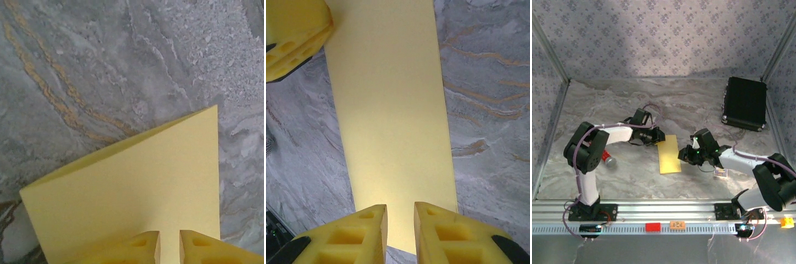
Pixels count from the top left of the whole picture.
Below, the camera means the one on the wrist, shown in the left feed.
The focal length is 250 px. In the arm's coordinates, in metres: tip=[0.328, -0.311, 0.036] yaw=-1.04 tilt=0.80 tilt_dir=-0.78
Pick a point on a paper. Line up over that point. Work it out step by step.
Paper: at (137, 182)
Going straight down, the gripper lands at: (139, 225)
Gap right in the image ≈ 0.000 m
Gap up in the image ≈ 0.020 m
Image right, in the arm's axes = (cos(yaw), sin(yaw)) = (cos(-1.04), sin(-1.04)) = (0.506, -0.862)
Image up, in the arm's axes = (-sin(yaw), cos(yaw)) = (0.862, 0.506)
Move = gap right × image right + gap up × image up = 0.000 × (0.506, -0.862) + 0.020 × (0.862, 0.506) = (0.017, 0.010) m
New position = tip + move = (0.328, -0.311) + (0.017, 0.010) = (0.345, -0.301) m
Length of the move = √(0.017² + 0.010²) = 0.01972 m
Lined up to begin with (within 0.02 m)? 0.01972 < 0.02, so yes
